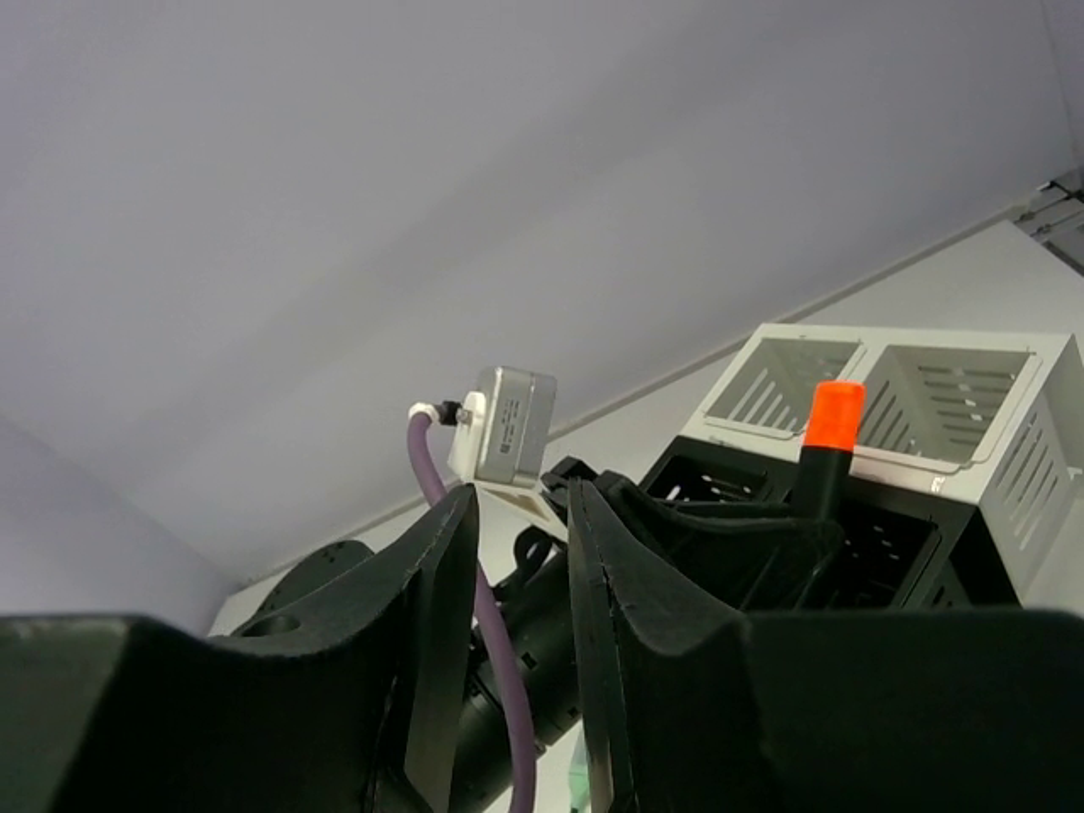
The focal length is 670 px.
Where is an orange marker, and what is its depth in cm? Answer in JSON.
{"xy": [825, 456], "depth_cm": 30.1}
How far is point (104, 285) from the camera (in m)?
0.741
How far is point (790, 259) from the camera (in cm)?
67.4
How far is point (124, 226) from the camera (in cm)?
69.5
